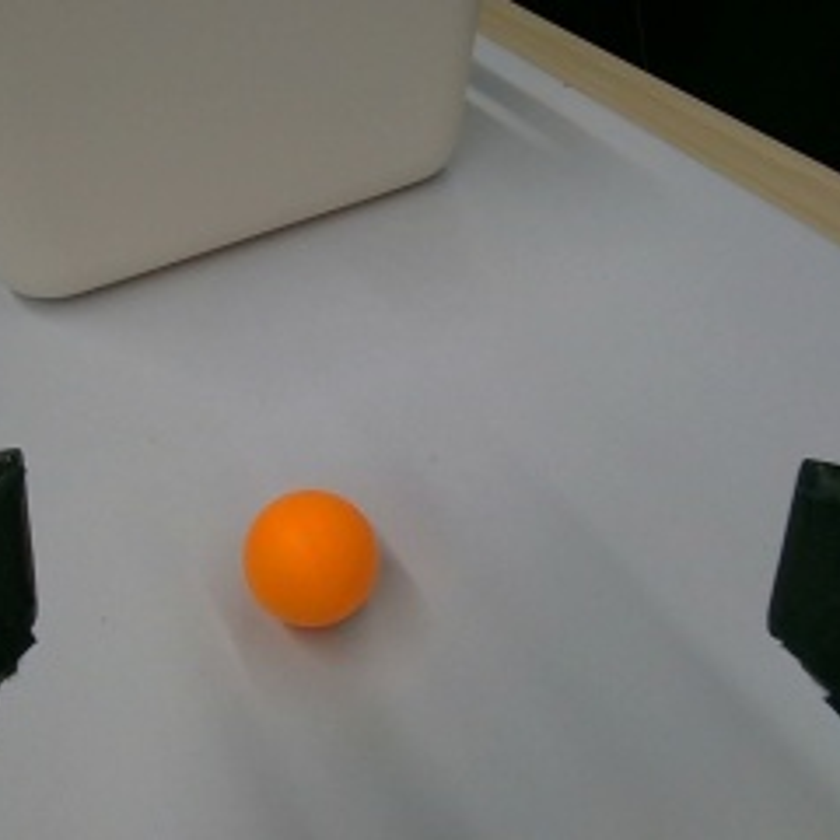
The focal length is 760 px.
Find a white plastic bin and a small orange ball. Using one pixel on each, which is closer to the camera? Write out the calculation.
White plastic bin: at (180, 120), depth ≈ 29.7 cm
Small orange ball: at (309, 558), depth ≈ 21.1 cm
Depths: 21.1 < 29.7
Answer: small orange ball
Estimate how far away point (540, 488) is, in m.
0.27
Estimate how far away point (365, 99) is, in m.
0.34
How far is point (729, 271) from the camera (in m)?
0.34
